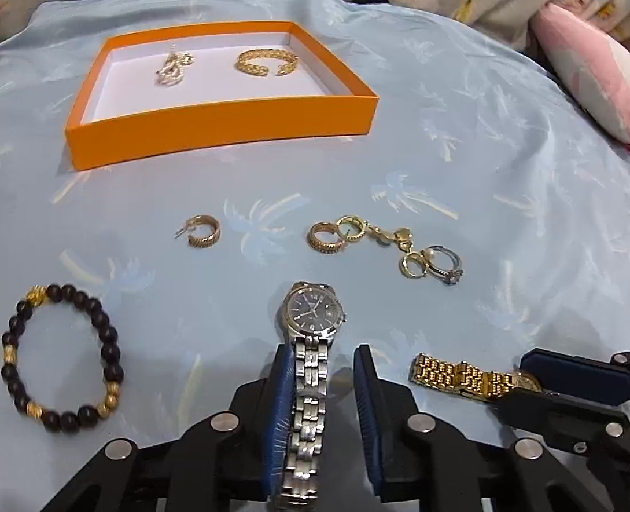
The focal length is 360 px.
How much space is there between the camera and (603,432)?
7.9cm

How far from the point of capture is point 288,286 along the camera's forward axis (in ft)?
0.50

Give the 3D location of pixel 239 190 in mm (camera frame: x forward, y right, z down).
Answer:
(189, -41, -35)

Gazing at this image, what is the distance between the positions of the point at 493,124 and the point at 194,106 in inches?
11.65

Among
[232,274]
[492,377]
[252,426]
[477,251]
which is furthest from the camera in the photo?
[477,251]

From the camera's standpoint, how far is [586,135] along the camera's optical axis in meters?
0.41

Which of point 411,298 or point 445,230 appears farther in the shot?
point 445,230

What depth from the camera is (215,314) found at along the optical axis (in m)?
0.14

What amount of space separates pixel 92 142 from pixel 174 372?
147 millimetres

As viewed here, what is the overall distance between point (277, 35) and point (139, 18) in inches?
6.80

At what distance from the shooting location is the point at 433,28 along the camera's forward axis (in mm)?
428

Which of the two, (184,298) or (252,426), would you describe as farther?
(184,298)

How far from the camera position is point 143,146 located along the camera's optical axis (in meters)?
0.19

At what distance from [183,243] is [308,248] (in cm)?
6.0

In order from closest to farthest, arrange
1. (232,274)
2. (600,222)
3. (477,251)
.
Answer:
1. (232,274)
2. (477,251)
3. (600,222)

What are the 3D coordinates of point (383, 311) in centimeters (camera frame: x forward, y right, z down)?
(15.1, 3.0, 2.4)

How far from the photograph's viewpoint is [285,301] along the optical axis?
0.470 feet

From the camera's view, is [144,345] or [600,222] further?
[600,222]

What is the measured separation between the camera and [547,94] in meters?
0.48

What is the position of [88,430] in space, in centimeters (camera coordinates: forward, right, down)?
(9.7, -8.2, 6.2)

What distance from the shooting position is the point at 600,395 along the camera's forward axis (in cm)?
10.8

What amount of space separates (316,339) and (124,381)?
7.5cm

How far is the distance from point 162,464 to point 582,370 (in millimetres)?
156
